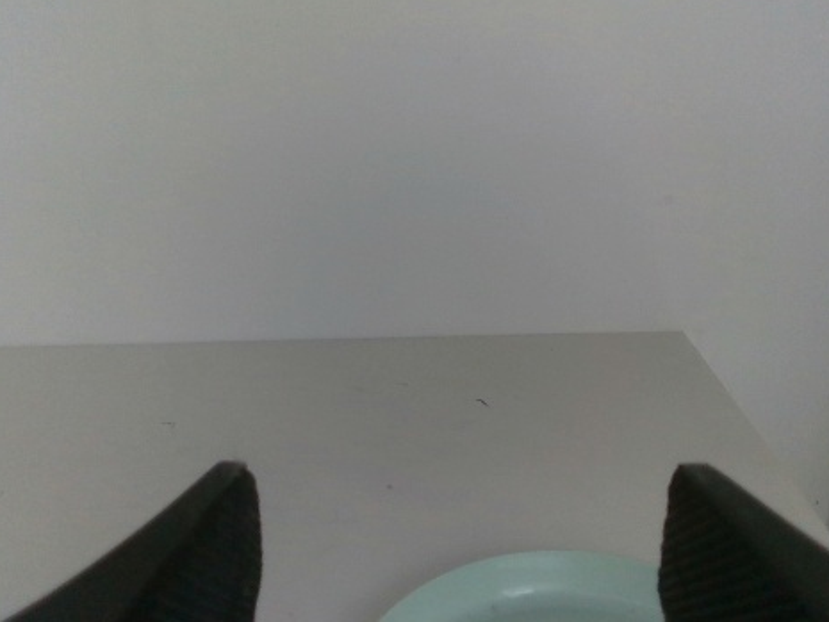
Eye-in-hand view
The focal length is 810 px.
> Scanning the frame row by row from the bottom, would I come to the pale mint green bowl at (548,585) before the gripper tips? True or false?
True.
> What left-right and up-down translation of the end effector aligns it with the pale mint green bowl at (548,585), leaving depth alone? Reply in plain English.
Lining the jaws up with the pale mint green bowl at (548,585) requires a translation of 0.049 m right and 0.178 m down.
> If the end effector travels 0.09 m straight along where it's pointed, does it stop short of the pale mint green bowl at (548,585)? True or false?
True.
